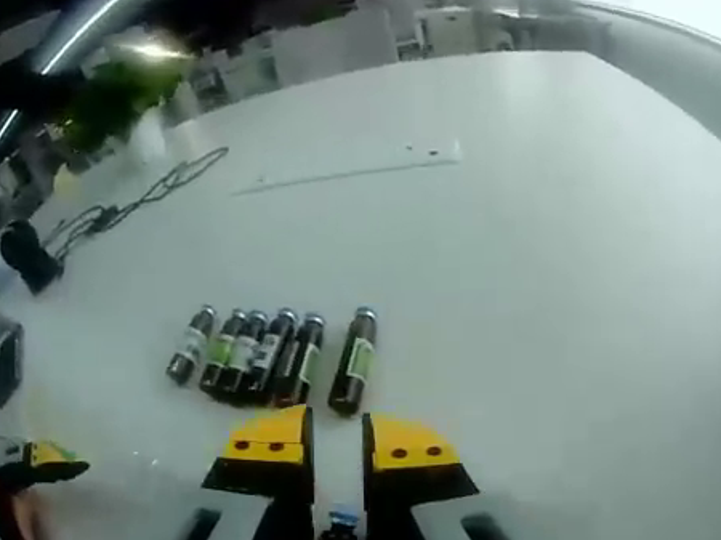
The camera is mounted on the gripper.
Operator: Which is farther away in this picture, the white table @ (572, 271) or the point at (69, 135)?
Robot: Farther: the point at (69, 135)
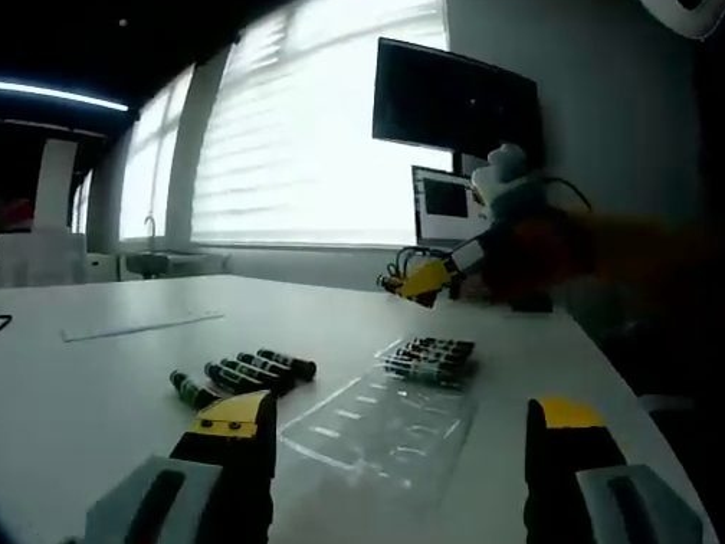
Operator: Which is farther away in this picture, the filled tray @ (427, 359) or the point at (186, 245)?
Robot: Farther: the point at (186, 245)
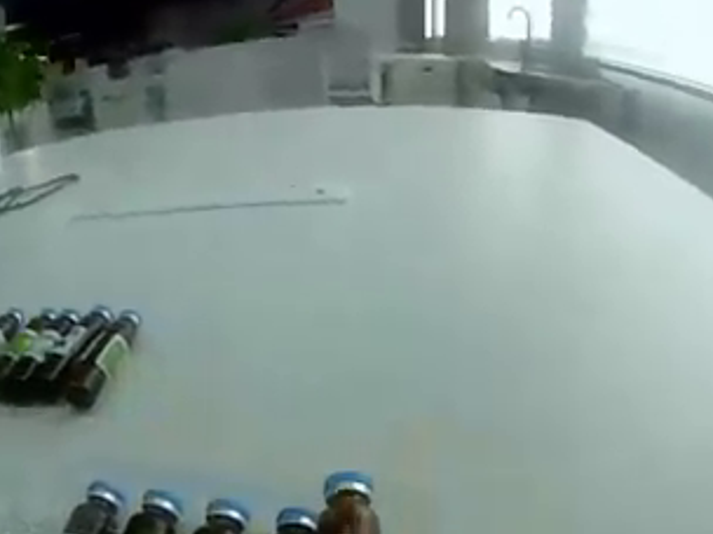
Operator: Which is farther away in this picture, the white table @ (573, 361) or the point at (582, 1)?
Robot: Farther: the point at (582, 1)
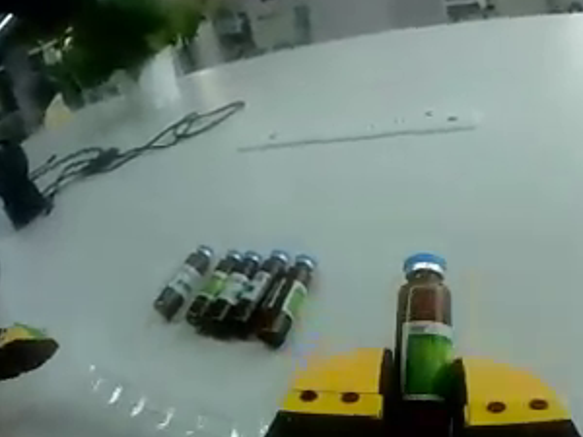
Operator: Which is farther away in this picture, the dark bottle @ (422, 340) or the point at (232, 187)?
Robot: Farther: the point at (232, 187)
